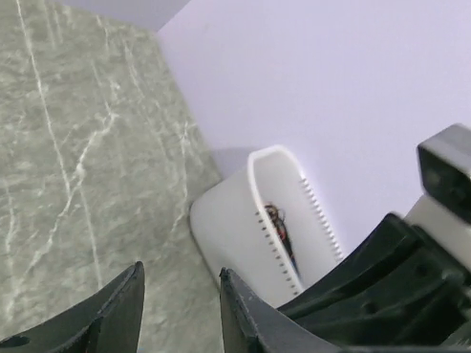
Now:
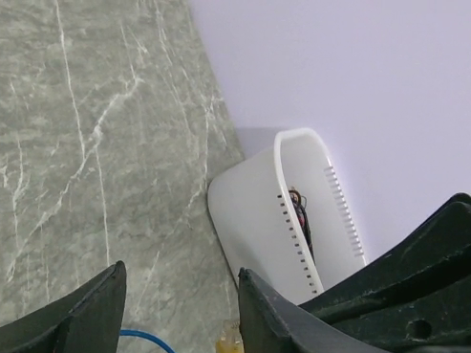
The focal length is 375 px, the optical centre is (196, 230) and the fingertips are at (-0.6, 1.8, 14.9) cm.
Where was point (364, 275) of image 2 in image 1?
[330, 277]
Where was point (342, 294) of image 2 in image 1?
[315, 292]
